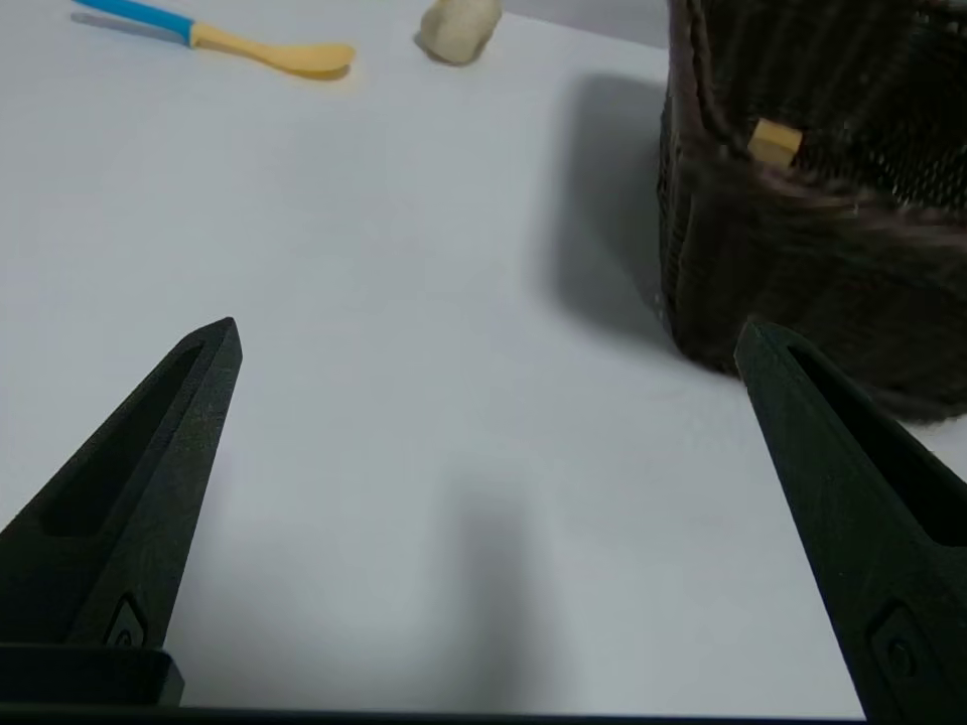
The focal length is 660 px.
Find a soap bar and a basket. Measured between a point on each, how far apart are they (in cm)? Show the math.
Soap bar: at (449, 33), depth ≈ 44.9 cm
Basket: at (888, 245), depth ≈ 21.0 cm
Difference in the image plane ≈ 23.4 cm
Depth difference = 44.9 - 21.0 = 23.9 cm
Distance = √(difference in the image plane² + depth difference²) = √(23.4² + 23.9²) = 33.4 cm
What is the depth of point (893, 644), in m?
0.08
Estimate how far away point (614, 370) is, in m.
0.28
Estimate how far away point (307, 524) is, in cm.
21.2
